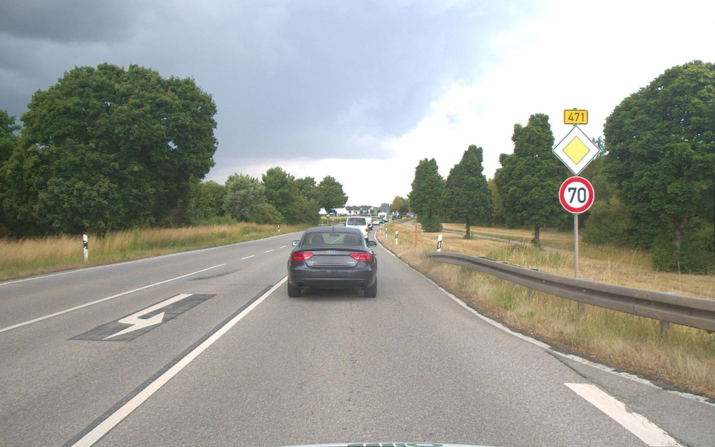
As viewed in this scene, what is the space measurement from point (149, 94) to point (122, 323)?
2810 cm

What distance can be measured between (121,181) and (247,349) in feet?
95.9

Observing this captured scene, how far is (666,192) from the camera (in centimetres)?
3058

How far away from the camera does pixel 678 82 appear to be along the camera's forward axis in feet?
93.5

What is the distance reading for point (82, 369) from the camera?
244 inches

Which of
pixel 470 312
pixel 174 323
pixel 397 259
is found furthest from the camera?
pixel 397 259

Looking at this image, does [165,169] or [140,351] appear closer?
[140,351]

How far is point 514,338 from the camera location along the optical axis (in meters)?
8.00

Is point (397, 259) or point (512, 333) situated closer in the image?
point (512, 333)

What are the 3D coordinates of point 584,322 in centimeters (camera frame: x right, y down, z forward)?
(303, 134, 823)

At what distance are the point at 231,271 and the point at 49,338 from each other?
10726 mm

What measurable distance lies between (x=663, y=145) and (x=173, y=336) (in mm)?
27572

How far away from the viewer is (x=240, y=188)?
2928 inches

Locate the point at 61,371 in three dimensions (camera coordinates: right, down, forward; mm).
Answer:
(-3125, 1491, 6225)

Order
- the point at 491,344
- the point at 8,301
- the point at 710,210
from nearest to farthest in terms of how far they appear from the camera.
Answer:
1. the point at 491,344
2. the point at 8,301
3. the point at 710,210

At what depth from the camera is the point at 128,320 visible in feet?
30.2

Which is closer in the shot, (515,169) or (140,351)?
(140,351)

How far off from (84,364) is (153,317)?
3.03 m

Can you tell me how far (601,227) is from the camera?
57.5 m

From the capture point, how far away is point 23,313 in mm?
9985

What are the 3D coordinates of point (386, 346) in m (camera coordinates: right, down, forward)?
(0.29, 1.49, 7.46)

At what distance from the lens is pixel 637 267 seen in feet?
108

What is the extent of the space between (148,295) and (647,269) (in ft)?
87.8
